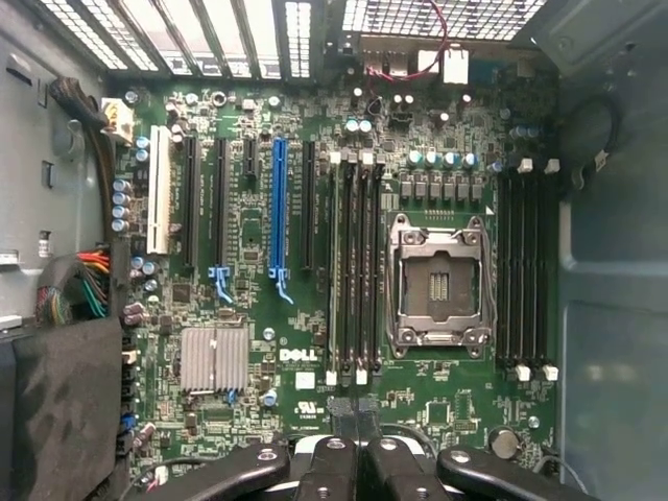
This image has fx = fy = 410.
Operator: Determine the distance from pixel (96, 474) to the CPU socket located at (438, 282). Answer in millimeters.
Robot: 247mm
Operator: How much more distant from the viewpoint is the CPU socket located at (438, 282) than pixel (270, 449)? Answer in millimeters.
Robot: 207mm
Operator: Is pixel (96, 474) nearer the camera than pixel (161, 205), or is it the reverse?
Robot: pixel (96, 474)
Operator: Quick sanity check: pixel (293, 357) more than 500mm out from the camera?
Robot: no
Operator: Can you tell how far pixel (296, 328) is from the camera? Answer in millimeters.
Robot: 293mm
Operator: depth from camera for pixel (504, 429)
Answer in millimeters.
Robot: 299mm
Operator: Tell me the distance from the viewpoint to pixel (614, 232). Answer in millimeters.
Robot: 257mm
